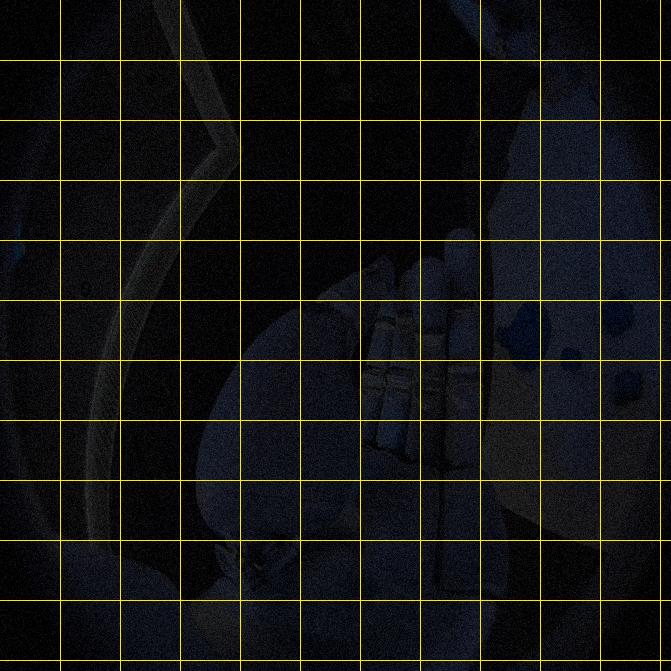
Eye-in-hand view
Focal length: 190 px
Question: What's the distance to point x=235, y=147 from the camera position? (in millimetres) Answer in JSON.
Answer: {"value_mm": 1144}

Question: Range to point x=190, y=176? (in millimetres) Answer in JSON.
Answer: {"value_mm": 1005}

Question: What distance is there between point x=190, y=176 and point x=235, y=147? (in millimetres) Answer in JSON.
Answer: {"value_mm": 419}

